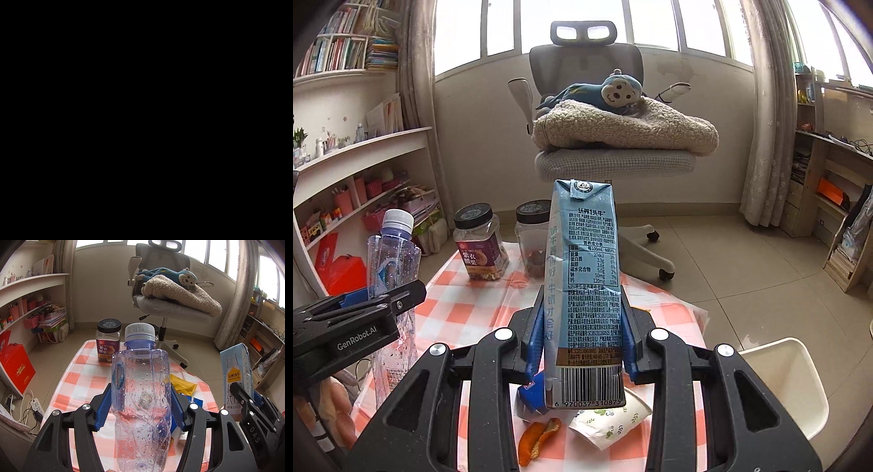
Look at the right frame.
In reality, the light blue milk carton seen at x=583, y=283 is 34 mm wide.
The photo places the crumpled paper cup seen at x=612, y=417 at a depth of 190 mm.
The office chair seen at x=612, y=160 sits 510 mm from the camera.
